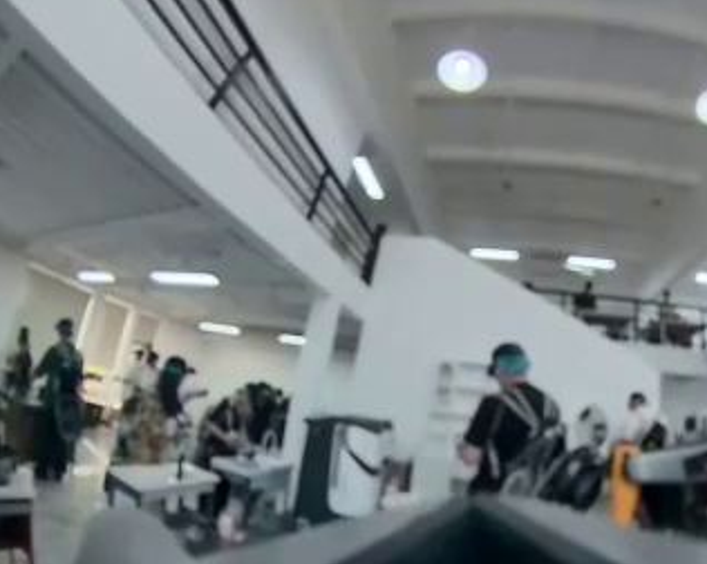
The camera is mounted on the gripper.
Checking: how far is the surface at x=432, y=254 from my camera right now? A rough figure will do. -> 458 centimetres
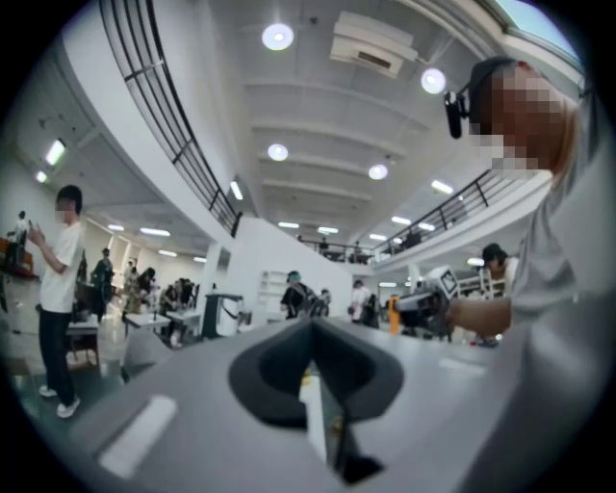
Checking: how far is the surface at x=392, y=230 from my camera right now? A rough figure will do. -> 847 centimetres
